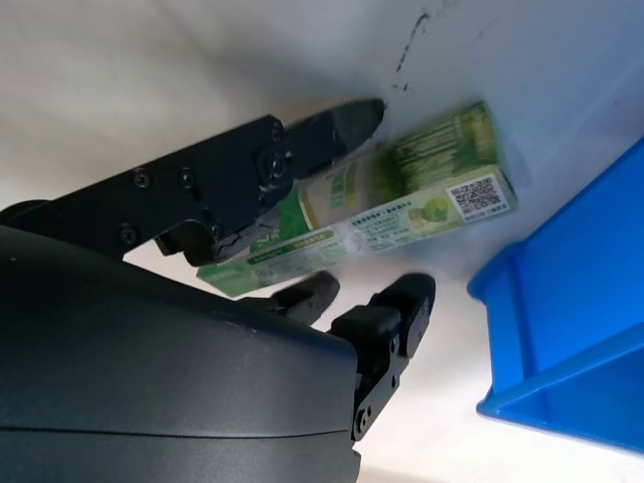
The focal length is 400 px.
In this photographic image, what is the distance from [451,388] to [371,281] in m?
0.183

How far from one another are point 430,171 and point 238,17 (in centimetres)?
8.5

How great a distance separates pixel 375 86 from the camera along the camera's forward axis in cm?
14.9

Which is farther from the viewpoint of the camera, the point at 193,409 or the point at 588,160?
the point at 588,160

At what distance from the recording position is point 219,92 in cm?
15.9

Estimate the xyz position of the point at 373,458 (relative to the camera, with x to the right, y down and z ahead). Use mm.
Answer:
(67, 332, 604)

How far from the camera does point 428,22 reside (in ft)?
0.429

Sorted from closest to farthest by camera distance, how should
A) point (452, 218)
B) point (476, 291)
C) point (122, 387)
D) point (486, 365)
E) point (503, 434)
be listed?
point (122, 387), point (452, 218), point (476, 291), point (486, 365), point (503, 434)

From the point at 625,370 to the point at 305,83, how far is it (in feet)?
0.745

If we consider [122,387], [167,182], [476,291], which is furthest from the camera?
[476,291]

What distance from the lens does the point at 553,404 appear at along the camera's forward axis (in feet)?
0.606

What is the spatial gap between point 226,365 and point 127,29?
13.9 cm

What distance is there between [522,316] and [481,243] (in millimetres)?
46

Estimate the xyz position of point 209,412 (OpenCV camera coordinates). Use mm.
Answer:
(-20, 28, 66)

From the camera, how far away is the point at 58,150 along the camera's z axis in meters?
0.195

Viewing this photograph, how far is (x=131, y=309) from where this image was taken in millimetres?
56

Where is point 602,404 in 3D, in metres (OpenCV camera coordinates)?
(0.135, 0.080, 0.195)

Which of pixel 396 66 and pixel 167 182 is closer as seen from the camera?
pixel 167 182

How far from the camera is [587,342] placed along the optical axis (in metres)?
0.136

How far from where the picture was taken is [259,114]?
0.539ft

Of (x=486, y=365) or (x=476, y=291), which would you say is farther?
(x=486, y=365)

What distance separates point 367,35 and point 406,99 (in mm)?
28

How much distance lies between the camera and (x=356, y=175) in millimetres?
159
